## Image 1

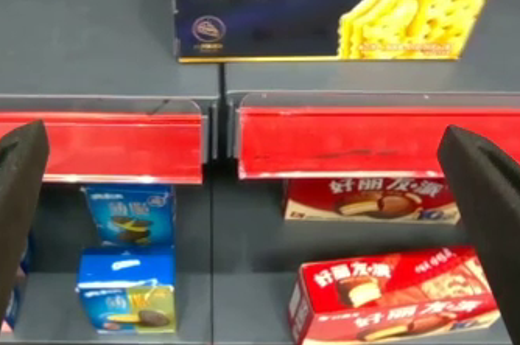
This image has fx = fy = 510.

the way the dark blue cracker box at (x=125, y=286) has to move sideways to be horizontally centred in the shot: right.
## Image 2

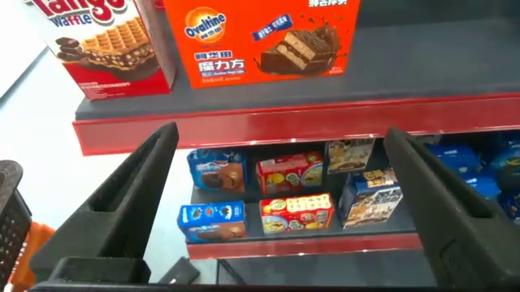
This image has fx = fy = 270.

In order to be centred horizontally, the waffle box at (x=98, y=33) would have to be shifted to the right.
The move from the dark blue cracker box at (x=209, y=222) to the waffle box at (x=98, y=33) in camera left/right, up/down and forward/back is 4.5 cm left, 23.9 cm up and 27.7 cm back.
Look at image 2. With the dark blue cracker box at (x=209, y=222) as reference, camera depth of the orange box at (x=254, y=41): closer.
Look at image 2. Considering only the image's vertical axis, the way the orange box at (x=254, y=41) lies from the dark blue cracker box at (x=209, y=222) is up.
